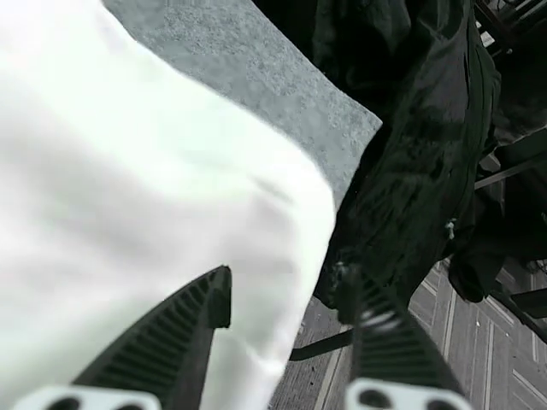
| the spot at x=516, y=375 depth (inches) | 49.2 |
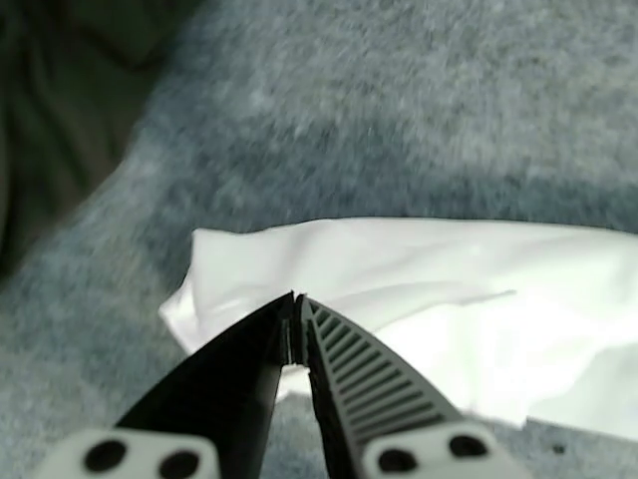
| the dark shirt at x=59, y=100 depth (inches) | 5.5 |
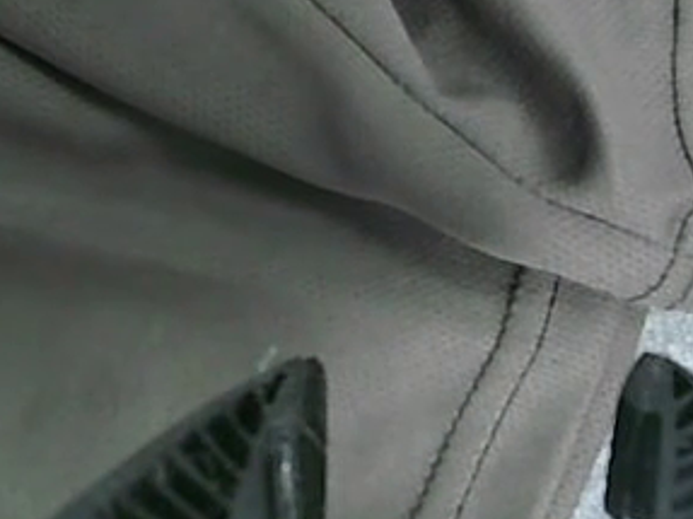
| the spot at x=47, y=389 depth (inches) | 6.2 |
